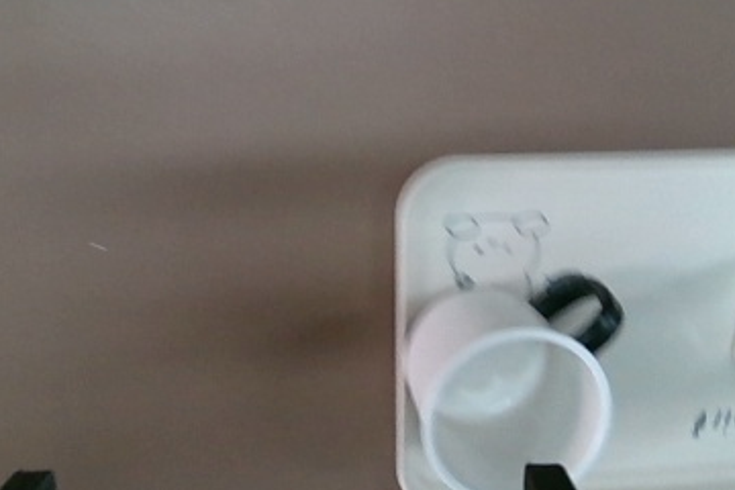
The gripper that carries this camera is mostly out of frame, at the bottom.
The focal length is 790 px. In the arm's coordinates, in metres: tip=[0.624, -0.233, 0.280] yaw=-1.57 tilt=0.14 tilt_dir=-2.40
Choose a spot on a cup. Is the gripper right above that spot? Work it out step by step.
Cup: pixel (509, 390)
Where the gripper would land: (280, 203)
Offset right in the picture ≈ 0.133 m
Offset up in the picture ≈ -0.120 m
Picture right, in the arm's axes = (cos(yaw), sin(yaw)) = (cos(-1.57), sin(-1.57)) = (0.001, -1.000)
Picture up, in the arm's axes = (-sin(yaw), cos(yaw)) = (1.000, 0.001)
Move = offset right · picture right + offset up · picture up = 0.133 · (0.001, -1.000) + (-0.120) · (1.000, 0.001) = (-0.120, -0.133) m
Target = tip + move = (0.624, -0.233) + (-0.120, -0.133) = (0.504, -0.366) m
Distance to move = √((-0.120)² + (-0.133)²) = 0.179 m
Lined up (within 0.02 m)? 0.179 ≥ 0.02, so no
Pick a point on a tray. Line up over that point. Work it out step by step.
Tray: pixel (668, 227)
Where the gripper would land: (280, 203)
Offset right in the picture ≈ 0.228 m
Offset up in the picture ≈ -0.023 m
Picture right, in the arm's axes = (cos(yaw), sin(yaw)) = (cos(-1.57), sin(-1.57)) = (0.001, -1.000)
Picture up, in the arm's axes = (-sin(yaw), cos(yaw)) = (1.000, 0.001)
Move = offset right · picture right + offset up · picture up = 0.228 · (0.001, -1.000) + (-0.023) · (1.000, 0.001) = (-0.023, -0.228) m
Target = tip + move = (0.624, -0.233) + (-0.023, -0.228) = (0.601, -0.461) m
Distance to move = √((-0.023)² + (-0.228)²) = 0.229 m
Already lined up (within 0.02 m)? 0.229 ≥ 0.02, so no
